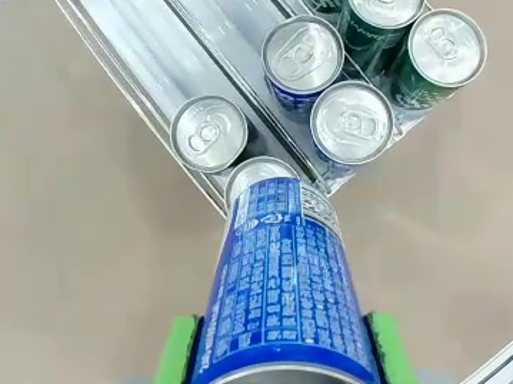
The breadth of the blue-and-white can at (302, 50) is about 4.9cm.
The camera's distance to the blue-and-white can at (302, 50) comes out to 31.3cm.
